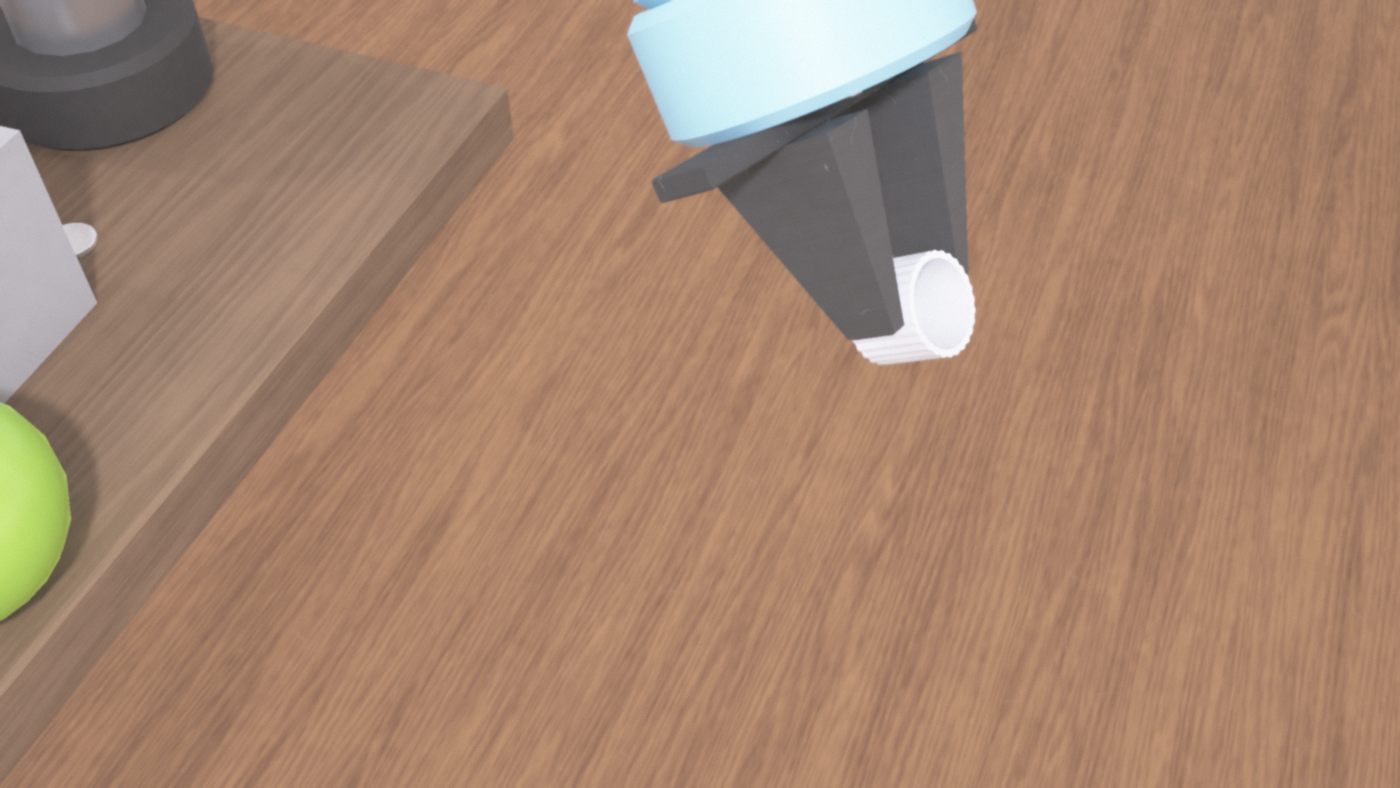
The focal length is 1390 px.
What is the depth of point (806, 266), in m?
0.349
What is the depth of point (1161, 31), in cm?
205.6
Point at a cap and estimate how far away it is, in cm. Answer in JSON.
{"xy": [933, 311], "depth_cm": 37.4}
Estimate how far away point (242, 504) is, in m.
1.468
